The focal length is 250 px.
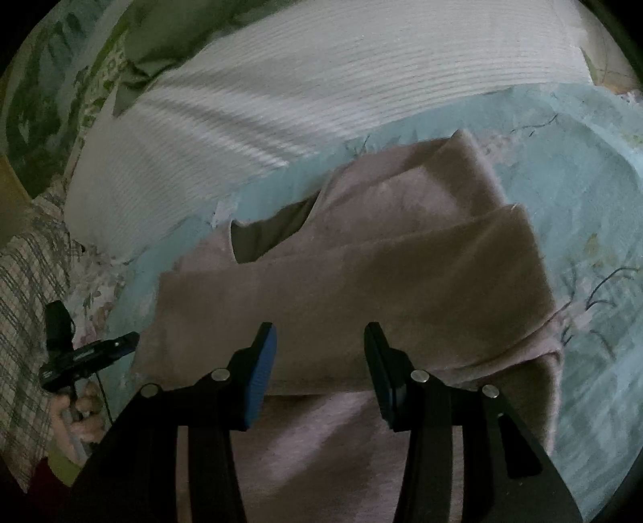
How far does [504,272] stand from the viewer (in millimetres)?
107

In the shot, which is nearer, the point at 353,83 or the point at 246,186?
the point at 353,83

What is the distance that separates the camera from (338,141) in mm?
348

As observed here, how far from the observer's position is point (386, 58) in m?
0.25

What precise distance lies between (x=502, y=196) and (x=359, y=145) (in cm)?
22.0

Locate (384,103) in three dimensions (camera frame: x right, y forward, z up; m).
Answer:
(0.097, 0.299, 0.242)

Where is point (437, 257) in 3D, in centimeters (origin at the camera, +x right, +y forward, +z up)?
(7.3, 14.1, 0.6)

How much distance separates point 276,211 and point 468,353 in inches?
11.37

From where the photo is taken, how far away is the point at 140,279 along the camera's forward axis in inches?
19.23

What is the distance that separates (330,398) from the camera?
0.13 m

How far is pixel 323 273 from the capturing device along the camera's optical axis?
186 millimetres

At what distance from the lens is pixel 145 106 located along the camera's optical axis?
0.28 meters

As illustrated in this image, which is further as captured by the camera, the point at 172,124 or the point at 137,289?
the point at 137,289

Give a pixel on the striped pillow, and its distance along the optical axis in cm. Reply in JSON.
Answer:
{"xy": [321, 80], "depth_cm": 28.6}

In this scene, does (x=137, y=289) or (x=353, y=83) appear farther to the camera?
(x=137, y=289)

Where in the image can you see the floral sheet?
(583, 193)

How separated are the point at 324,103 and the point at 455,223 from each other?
0.28 metres

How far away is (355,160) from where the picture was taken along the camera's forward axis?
26.5cm

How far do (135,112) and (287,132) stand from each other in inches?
11.69
